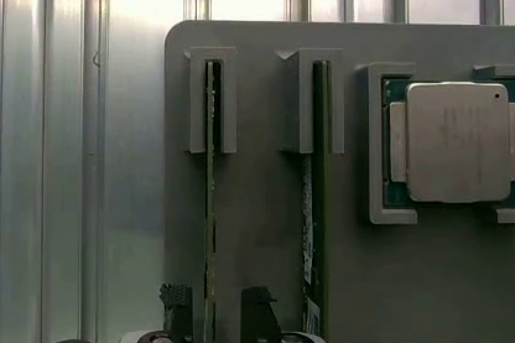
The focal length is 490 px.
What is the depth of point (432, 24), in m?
0.19
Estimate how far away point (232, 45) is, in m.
0.18
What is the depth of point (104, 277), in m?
0.18
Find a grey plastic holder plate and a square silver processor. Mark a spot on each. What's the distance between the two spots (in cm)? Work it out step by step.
Grey plastic holder plate: pixel (468, 287), depth ≈ 18.4 cm
Square silver processor: pixel (457, 120), depth ≈ 17.3 cm
Gap across the image ≈ 6.5 cm
Depth gap = 18.4 - 17.3 = 1.1 cm
Straight-line distance = sqrt(gap across the image^2 + depth gap^2) = sqrt(6.5^2 + 1.1^2) = 6.6 cm
